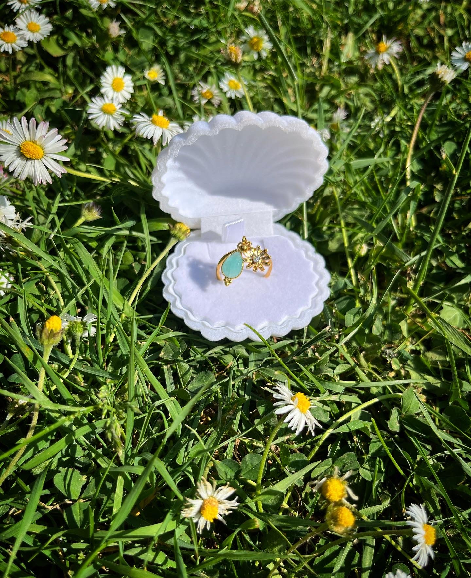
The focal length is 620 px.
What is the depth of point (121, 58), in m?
0.29
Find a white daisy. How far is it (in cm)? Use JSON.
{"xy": [421, 533], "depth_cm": 18.4}
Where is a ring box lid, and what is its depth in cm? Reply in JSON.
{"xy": [240, 166], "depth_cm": 23.6}
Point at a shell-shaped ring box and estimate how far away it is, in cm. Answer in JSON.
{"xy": [235, 207], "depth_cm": 24.5}
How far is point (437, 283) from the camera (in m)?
0.25
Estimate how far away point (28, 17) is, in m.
0.27
